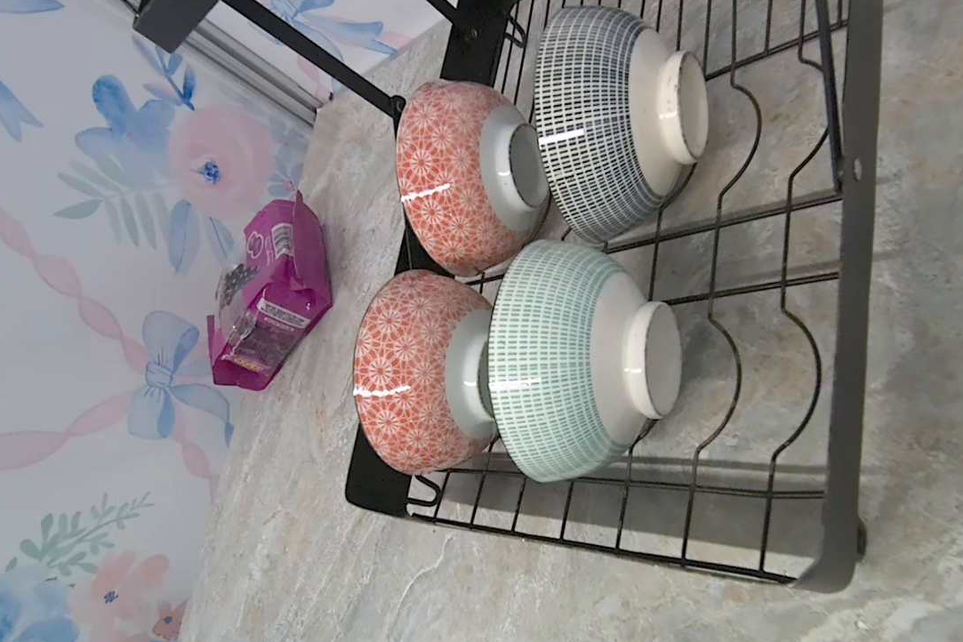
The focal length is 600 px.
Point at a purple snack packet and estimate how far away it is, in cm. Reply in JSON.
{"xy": [275, 290], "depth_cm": 59.2}
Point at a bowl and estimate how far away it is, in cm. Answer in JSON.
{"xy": [583, 349], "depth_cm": 25.7}
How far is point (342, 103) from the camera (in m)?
0.77
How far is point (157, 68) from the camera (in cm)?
72.3
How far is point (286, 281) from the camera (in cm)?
59.5
